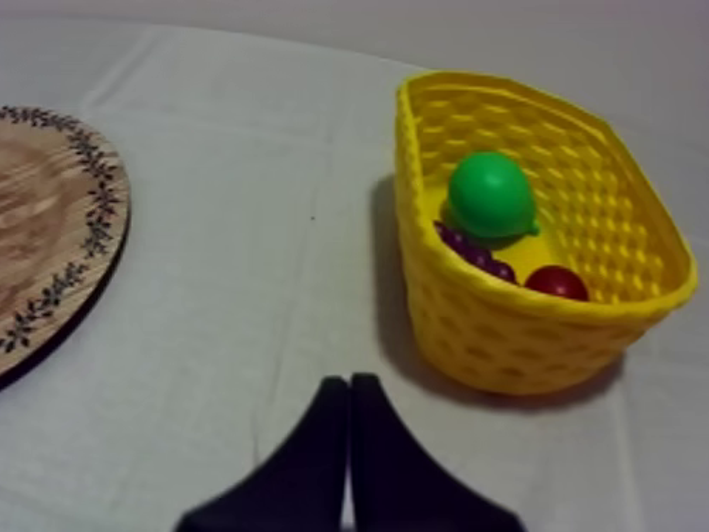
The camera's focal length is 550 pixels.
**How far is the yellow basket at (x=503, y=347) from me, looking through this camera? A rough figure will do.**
Its depth is about 26 centimeters.

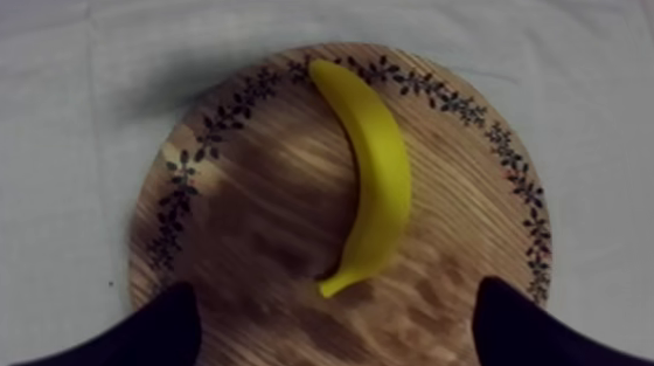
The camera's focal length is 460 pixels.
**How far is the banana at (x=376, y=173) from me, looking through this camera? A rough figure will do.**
Its depth is about 28 centimeters.

